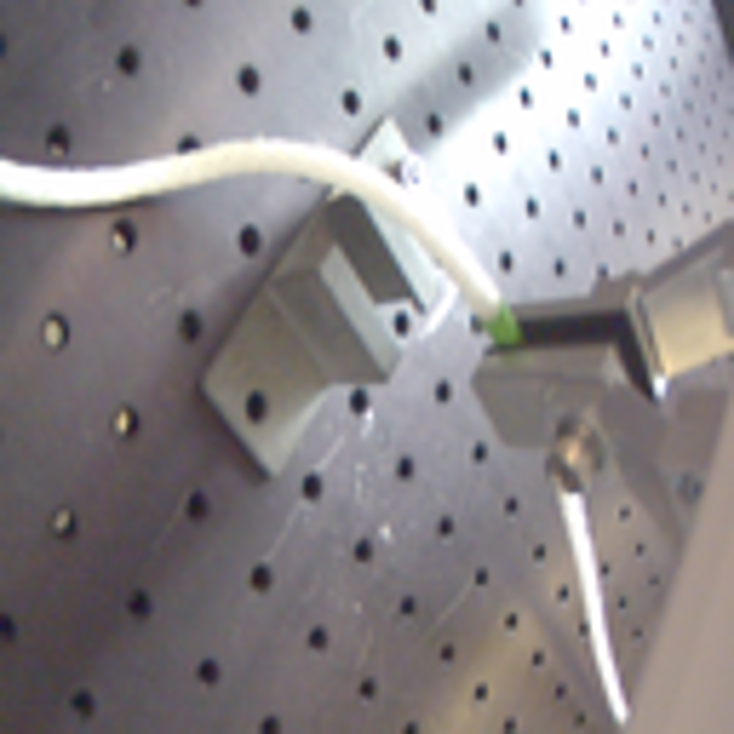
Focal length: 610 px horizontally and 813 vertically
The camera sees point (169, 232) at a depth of 14.7 centimetres.
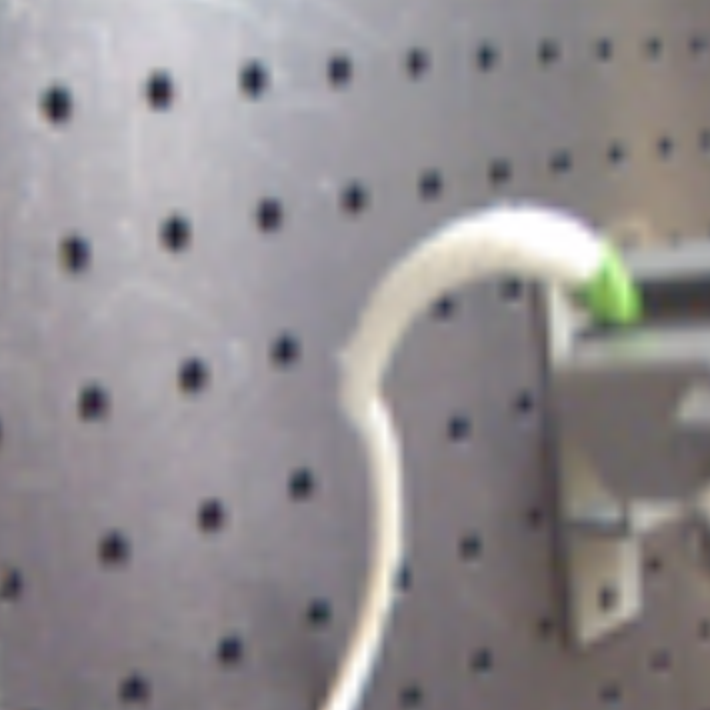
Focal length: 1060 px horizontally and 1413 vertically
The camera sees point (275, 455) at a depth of 24.8 centimetres.
